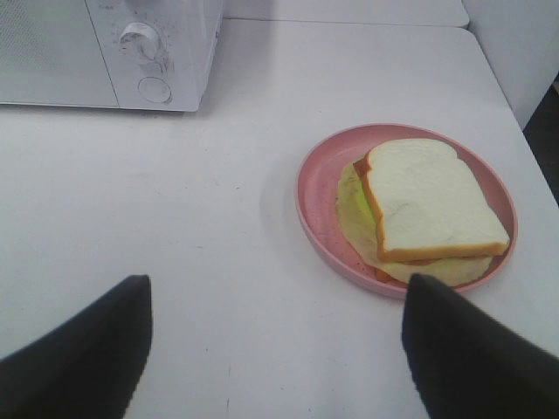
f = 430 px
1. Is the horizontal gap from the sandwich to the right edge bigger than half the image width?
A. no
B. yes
A.
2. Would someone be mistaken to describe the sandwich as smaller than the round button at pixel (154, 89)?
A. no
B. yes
B.
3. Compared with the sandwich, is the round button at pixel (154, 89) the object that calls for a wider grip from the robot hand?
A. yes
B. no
B.
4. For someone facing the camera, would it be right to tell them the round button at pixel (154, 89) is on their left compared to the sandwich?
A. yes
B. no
B.
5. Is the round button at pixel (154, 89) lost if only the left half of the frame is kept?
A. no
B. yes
A.
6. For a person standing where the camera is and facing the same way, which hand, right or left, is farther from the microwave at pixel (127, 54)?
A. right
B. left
A.
